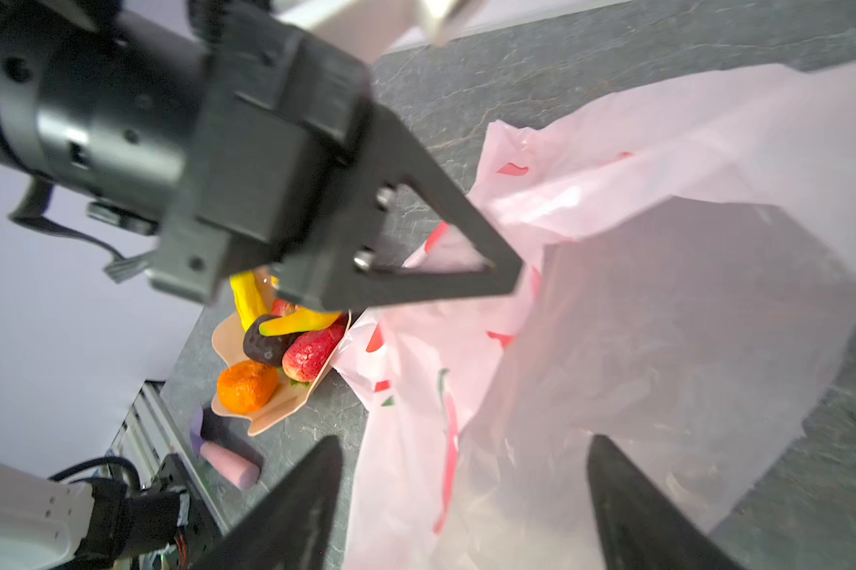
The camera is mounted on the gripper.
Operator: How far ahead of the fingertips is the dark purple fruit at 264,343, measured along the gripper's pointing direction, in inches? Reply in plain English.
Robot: The approach depth from the fingertips to the dark purple fruit at 264,343 is about 8.6 in.
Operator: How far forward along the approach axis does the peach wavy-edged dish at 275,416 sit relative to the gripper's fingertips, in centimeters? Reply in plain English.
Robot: The peach wavy-edged dish at 275,416 lies ahead of the gripper tips, along the gripper axis, by 18.5 cm.
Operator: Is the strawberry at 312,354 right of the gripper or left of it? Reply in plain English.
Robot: To reach the strawberry at 312,354, the hand has to go left.
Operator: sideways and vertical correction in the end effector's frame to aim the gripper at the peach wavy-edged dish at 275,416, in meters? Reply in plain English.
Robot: The sideways and vertical offset from the gripper's axis to the peach wavy-edged dish at 275,416 is 0.200 m to the left and 0.199 m down.
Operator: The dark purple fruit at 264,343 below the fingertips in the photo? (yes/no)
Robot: No.
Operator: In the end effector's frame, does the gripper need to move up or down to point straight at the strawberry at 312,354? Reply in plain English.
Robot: In the end effector's frame, pointing straight at the strawberry at 312,354 requires the gripper to move down.
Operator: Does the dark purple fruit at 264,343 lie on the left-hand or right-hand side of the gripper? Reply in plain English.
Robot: The side of the gripper that the dark purple fruit at 264,343 is on is the left.
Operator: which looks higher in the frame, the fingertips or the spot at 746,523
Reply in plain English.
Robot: In the frame, the fingertips appear higher than the spot at 746,523.
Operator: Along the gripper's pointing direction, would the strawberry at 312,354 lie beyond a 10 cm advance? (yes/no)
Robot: Yes.
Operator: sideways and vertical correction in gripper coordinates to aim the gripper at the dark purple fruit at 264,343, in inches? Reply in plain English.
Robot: The in-plane displacement from the gripper axis to the dark purple fruit at 264,343 amounts to 8.4 in to the left and 5.2 in down.
